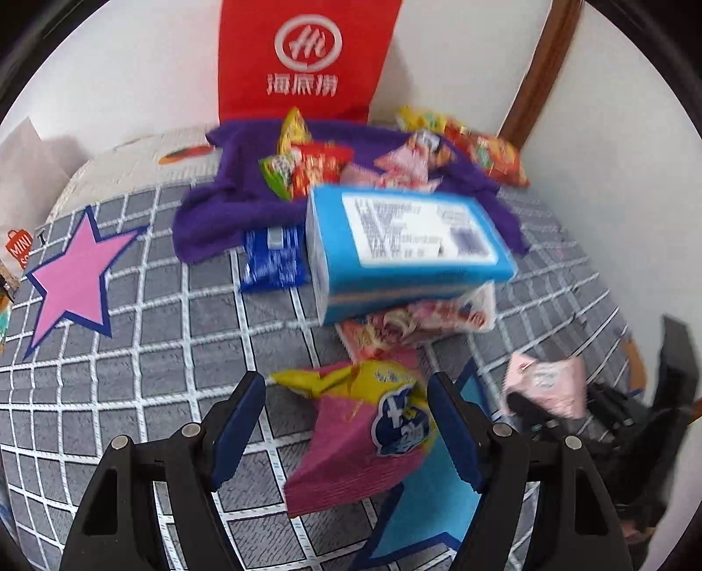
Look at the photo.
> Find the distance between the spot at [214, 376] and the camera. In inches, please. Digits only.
6
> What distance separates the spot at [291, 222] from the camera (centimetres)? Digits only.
21
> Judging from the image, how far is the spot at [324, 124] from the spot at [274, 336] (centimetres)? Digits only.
31
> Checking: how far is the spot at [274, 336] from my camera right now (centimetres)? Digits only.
18
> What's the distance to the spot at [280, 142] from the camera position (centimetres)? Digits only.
26
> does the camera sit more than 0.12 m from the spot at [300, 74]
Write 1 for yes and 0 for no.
1
